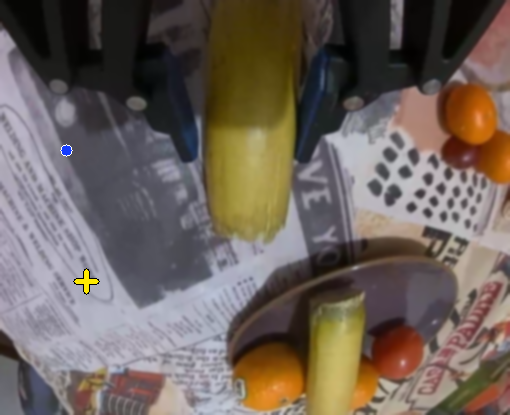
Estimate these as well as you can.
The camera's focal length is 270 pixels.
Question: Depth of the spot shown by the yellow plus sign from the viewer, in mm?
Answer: 141 millimetres

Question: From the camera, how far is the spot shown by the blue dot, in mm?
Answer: 108 millimetres

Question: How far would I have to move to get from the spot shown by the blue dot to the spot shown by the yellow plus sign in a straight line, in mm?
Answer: 83 millimetres

